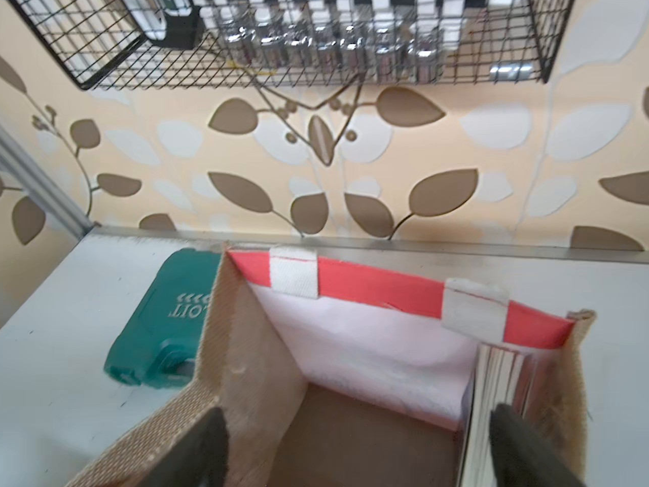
### how far is the canvas bag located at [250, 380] away from the gripper tips
approximately 20.1 cm

